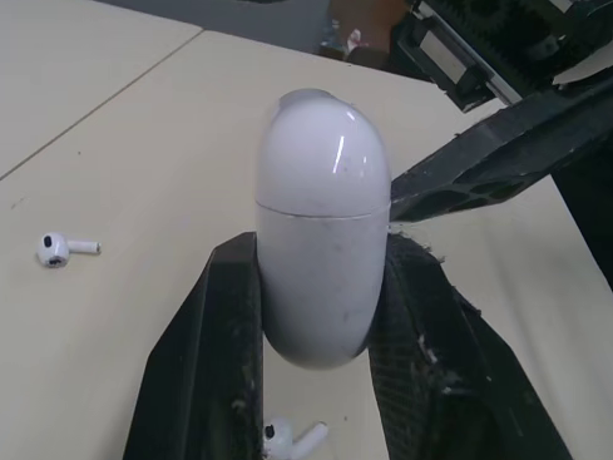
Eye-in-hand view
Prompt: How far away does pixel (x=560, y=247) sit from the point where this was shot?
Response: 36.2 centimetres

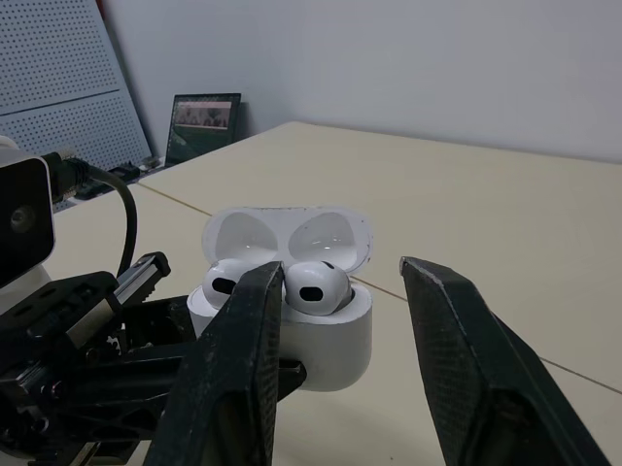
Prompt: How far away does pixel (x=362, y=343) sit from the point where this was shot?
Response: 10.6 centimetres

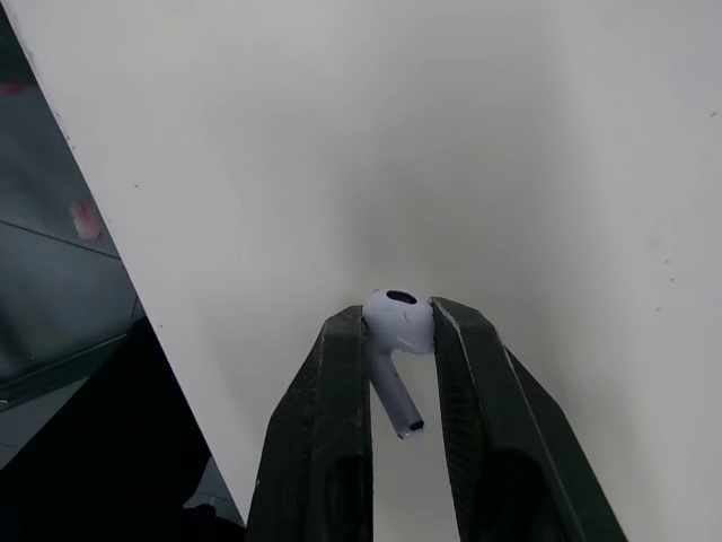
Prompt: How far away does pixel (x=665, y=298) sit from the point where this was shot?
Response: 11.4 centimetres

